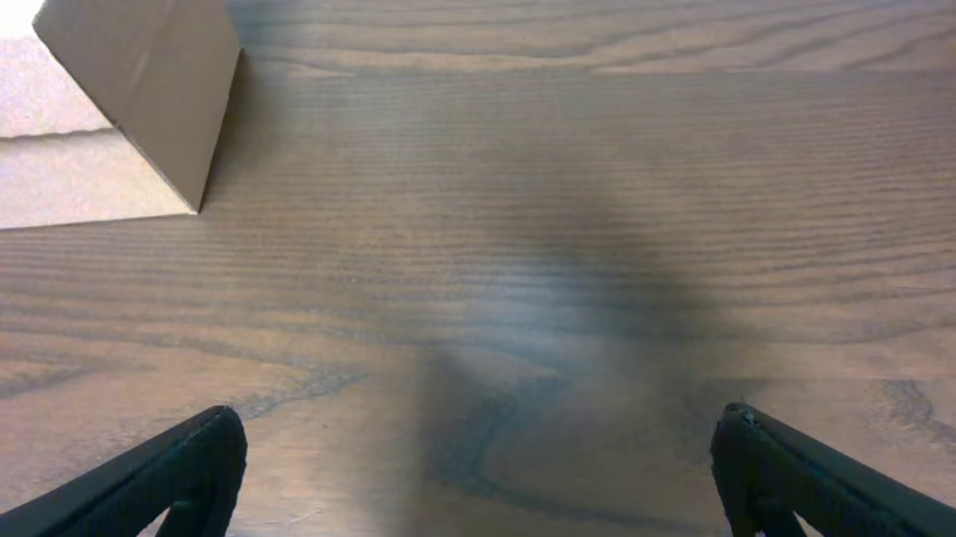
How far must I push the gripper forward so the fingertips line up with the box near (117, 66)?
Close to 5.0 inches.
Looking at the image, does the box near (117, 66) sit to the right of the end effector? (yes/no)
no
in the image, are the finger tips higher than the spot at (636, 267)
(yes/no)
No.
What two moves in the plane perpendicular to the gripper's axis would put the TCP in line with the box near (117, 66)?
The gripper should go 5.4 inches left and 2.5 inches up.
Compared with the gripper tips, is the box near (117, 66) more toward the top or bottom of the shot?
The box near (117, 66) is closer to the top edge than the gripper tips.
